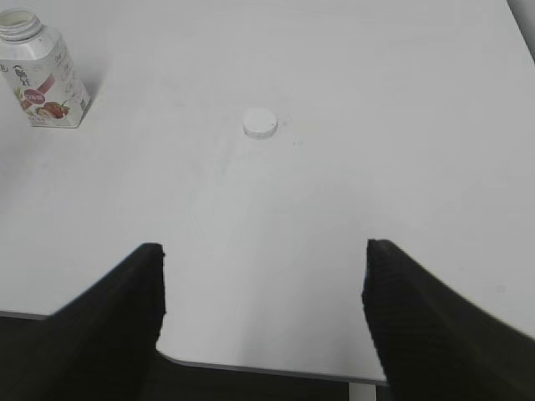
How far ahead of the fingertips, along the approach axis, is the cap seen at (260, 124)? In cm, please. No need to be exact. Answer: 34
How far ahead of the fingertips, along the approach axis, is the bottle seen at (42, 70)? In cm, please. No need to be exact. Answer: 32
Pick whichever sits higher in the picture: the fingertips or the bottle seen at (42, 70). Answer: the bottle seen at (42, 70)
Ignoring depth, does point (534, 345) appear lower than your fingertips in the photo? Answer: yes
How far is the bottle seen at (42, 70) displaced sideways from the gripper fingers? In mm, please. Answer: left 212
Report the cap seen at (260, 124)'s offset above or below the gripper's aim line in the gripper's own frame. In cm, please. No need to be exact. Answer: down 5
